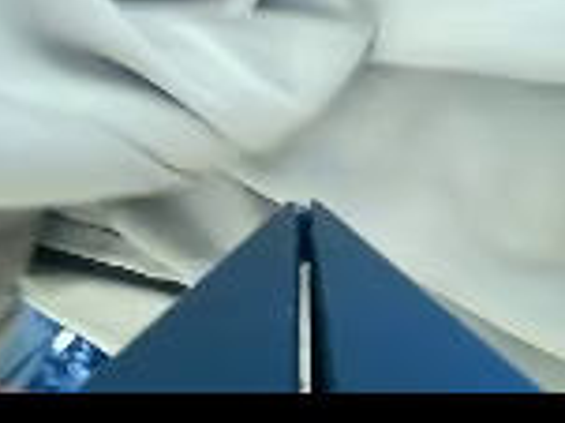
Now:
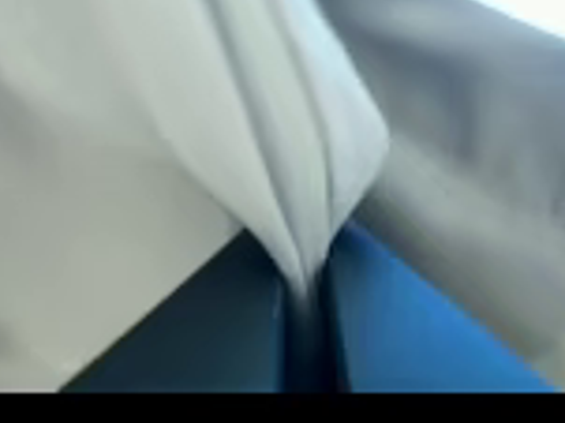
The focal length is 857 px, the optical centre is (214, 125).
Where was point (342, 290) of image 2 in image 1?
on the gripper
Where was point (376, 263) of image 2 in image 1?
on the gripper
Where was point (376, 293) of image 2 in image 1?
on the gripper
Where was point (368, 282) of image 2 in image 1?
on the gripper
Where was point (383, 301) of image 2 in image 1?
on the gripper
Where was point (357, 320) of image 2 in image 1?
on the gripper
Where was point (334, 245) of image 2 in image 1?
on the gripper
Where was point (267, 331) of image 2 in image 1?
on the gripper
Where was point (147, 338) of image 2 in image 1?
on the gripper
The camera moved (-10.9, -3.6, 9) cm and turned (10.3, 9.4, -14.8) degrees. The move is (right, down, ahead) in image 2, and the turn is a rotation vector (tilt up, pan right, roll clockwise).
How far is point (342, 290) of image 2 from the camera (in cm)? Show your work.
Match in image 1: it moves with the camera, so can't triangulate
Estimated depth ≈ 12.7 cm
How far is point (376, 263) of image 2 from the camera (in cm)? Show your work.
Match in image 1: it moves with the camera, so can't triangulate
Estimated depth ≈ 13.5 cm
